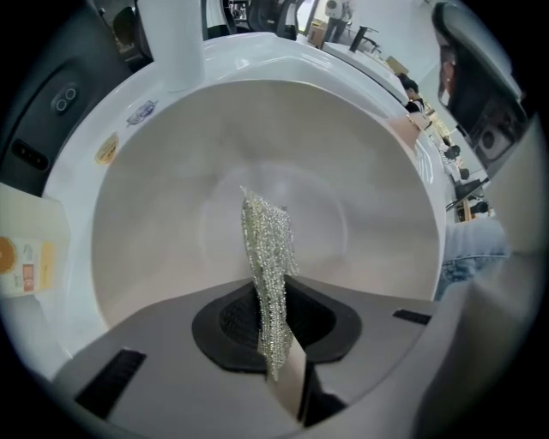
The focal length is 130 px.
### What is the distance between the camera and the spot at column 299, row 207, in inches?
6.6 in.

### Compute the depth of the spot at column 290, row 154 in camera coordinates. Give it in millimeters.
The spot at column 290, row 154 sits about 169 mm away.

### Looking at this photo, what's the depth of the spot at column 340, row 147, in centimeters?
Approximately 14.7 cm.

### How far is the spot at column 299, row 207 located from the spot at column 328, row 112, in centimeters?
Around 12.8 cm.

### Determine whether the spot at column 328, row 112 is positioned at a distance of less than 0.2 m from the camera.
Yep.

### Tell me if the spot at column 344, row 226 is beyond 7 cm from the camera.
Yep.

